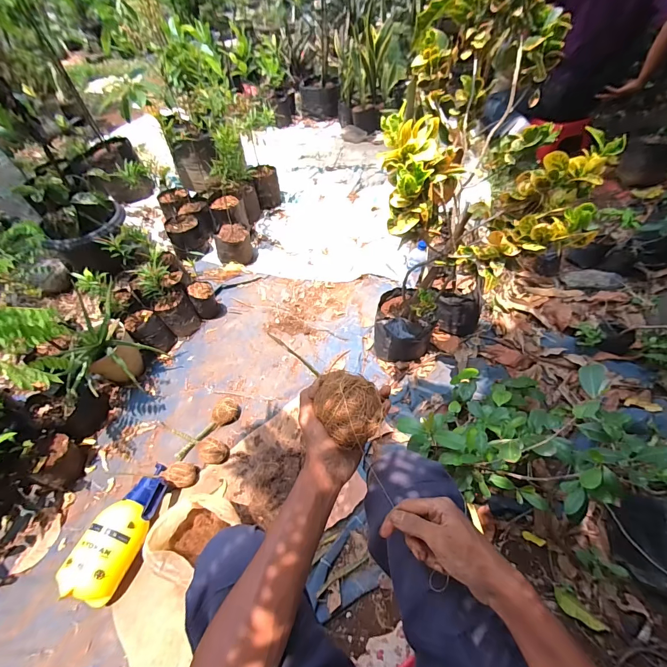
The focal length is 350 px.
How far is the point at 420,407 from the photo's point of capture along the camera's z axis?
106.2 cm

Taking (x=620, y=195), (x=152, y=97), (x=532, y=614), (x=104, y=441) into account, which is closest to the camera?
(x=532, y=614)

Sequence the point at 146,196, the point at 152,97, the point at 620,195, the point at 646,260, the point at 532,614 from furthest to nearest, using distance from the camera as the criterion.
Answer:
the point at 146,196 > the point at 152,97 > the point at 620,195 > the point at 646,260 > the point at 532,614

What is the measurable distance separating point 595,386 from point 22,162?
2.669 metres

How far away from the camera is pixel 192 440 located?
1.044 m

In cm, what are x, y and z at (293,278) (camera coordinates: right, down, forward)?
(-17.5, -24.1, 152.5)

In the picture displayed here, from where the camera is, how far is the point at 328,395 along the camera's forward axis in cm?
41.6

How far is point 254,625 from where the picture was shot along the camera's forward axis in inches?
13.49

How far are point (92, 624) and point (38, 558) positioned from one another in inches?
10.19

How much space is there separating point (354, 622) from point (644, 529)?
62.5 centimetres

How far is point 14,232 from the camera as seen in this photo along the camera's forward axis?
1.025 m

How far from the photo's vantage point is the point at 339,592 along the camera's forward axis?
2.529 ft

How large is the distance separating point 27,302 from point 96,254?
44.0 cm

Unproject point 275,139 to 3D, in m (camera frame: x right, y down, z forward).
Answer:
(-0.408, -1.370, 2.439)

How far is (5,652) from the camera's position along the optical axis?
2.680ft

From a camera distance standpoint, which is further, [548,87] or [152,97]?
[152,97]

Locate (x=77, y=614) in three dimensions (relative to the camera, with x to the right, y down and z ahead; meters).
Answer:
(-0.617, 0.676, 0.833)

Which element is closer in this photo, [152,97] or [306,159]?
[152,97]

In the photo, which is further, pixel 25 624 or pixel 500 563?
pixel 25 624

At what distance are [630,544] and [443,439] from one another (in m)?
0.477

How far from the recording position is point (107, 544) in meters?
0.829

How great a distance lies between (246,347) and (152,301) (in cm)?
37.9

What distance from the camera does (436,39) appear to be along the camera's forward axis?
3.418 ft
